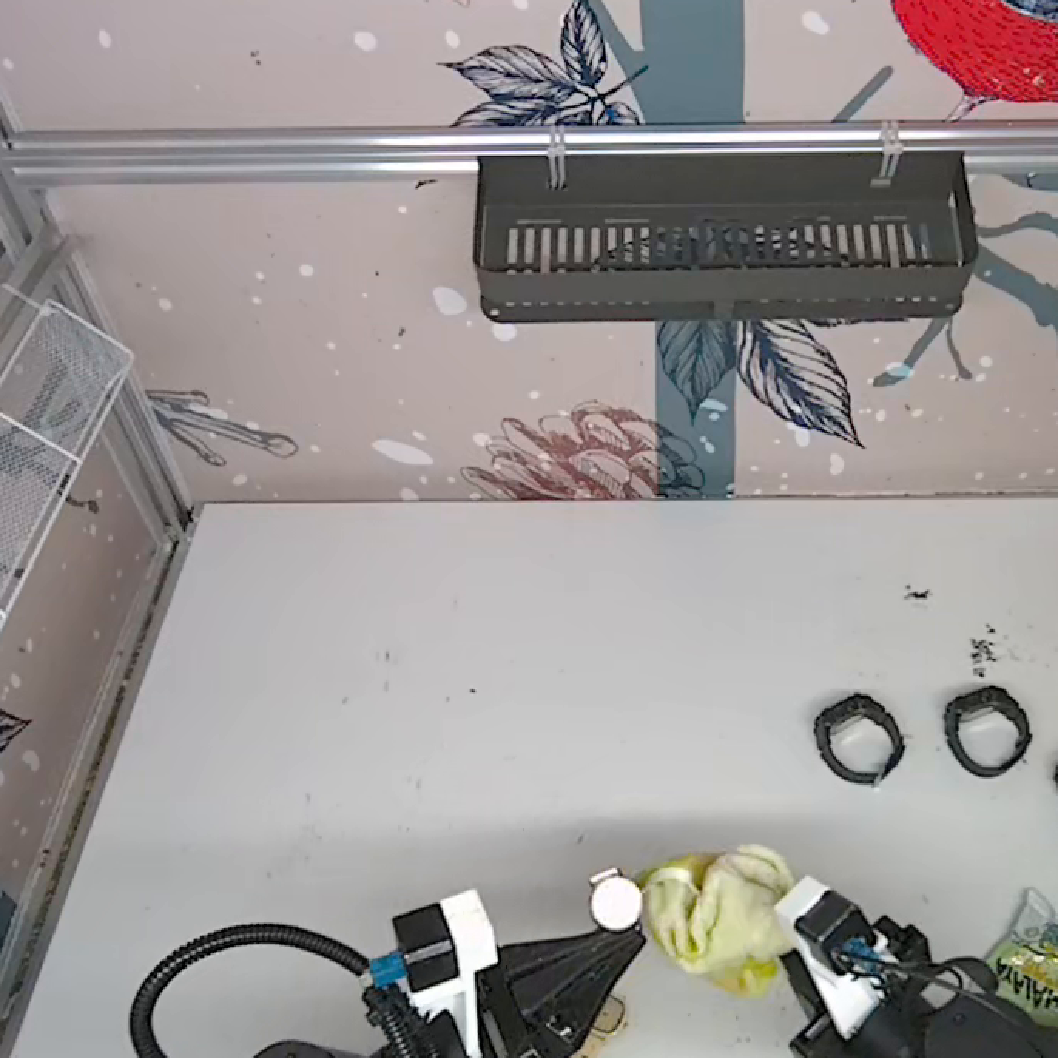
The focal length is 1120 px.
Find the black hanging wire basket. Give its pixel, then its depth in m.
(693, 235), 1.079 m
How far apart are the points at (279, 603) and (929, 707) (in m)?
0.661
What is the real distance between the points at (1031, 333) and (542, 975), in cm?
82.2
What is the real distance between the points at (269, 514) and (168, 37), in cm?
50.5
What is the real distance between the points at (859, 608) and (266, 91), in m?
0.721
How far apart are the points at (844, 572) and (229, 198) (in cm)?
69.4
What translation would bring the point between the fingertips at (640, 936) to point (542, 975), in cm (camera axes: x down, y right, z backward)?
1.4, -5.5, 2.5
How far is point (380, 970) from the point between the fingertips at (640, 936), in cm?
15.5
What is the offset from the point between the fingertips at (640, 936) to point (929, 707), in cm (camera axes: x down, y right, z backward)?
-9.4, 27.0, -41.0
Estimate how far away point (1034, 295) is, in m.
1.088
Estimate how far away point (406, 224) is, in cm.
102.1
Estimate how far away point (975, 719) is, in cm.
102.7
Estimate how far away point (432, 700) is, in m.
1.080
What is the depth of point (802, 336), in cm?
112.9
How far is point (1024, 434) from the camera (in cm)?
121.9
